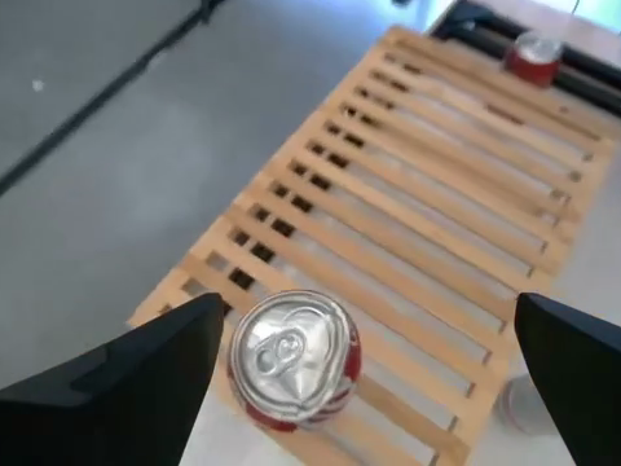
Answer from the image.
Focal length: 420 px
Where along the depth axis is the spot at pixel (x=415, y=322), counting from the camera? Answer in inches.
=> It's about 12.2 inches away.
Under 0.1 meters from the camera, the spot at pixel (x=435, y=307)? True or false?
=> false
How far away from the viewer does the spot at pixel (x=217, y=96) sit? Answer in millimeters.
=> About 1712 millimeters from the camera.
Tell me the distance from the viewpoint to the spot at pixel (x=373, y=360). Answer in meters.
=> That's 0.298 meters.
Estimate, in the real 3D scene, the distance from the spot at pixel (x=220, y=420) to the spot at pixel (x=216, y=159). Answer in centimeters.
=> 125.7 centimeters or so.
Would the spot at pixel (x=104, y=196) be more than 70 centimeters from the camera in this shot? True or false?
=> true
